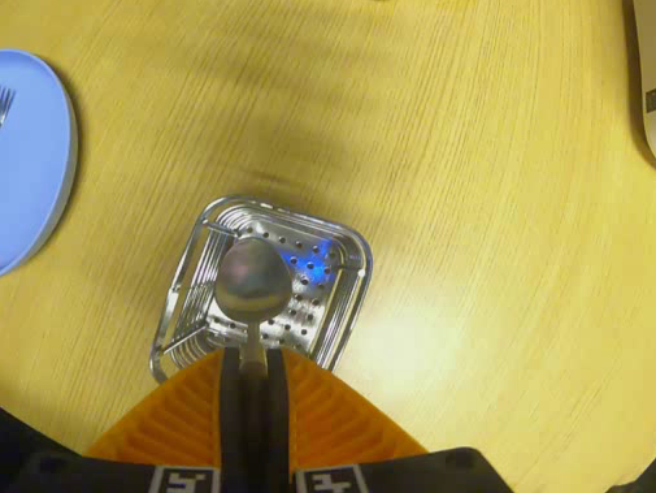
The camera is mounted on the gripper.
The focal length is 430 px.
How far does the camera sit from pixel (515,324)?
11.0 in.
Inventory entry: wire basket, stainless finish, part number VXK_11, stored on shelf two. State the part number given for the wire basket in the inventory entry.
The part number of the wire basket is VXK_11.
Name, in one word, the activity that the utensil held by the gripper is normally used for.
Eating
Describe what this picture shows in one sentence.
A gripper with orange fingers holds a metal spoon over a metal wire basket on a wooden table, with part of a blue plate at the left.
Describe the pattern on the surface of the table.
The table has a fine, streaky wood-grain pattern.
